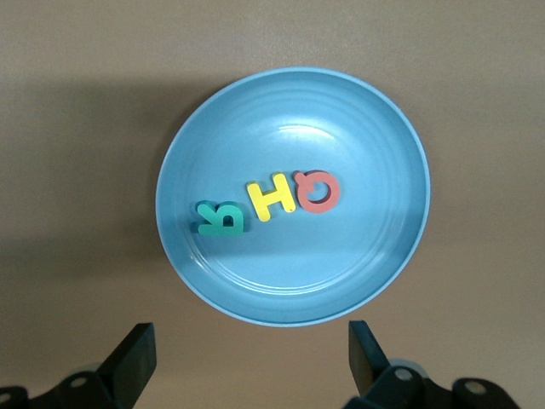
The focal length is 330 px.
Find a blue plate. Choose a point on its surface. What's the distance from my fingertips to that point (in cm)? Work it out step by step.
Where the fingertips would meet: at (252, 325), depth ≈ 16.4 cm
Blue plate: at (375, 264), depth ≈ 27.0 cm
Forward = object depth - fingertip depth = 27.0 - 16.4 = 10.6 cm
Right of the fingertips ≈ 9.4 cm
Down from the fingertips ≈ -1.2 cm
Distance = √(forward² + right² + down²) = √(10.6² + 9.4² + (-1.2)²) = 14.2 cm
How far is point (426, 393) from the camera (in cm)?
9.8
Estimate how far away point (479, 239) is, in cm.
28.6
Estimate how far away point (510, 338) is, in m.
0.33
